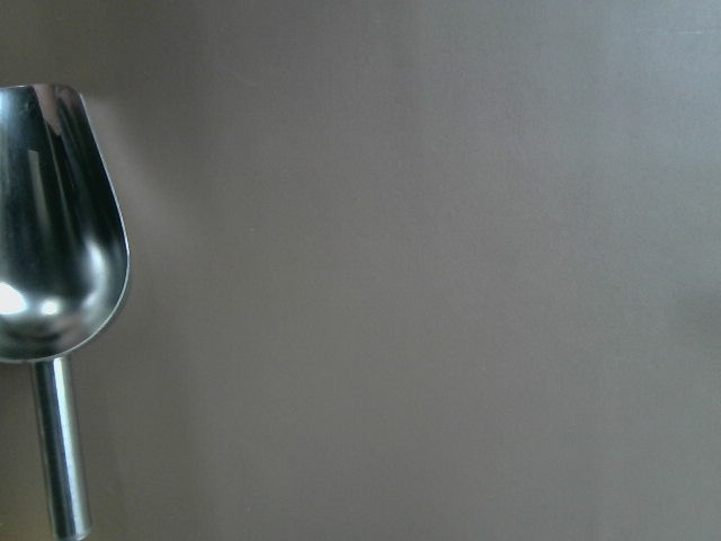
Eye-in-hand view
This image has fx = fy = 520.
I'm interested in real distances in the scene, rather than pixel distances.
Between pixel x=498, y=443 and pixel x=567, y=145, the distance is 19.6 cm.
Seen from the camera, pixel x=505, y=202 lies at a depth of 32.3 cm.
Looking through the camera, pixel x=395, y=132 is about 30.9 cm away.
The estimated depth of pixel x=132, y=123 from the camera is 28.9 cm.
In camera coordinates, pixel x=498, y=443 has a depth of 34.3 cm.
